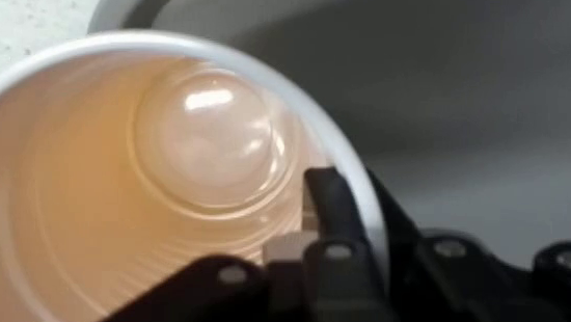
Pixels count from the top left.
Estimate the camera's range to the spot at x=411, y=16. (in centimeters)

The camera is 27.7 centimeters from the spot at x=411, y=16.

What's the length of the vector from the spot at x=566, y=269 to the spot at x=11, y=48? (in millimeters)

Estimated: 229 millimeters.

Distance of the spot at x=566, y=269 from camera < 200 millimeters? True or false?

True.

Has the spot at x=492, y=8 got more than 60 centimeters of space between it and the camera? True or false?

False.

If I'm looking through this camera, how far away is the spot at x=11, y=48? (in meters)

Depth: 0.287 meters.

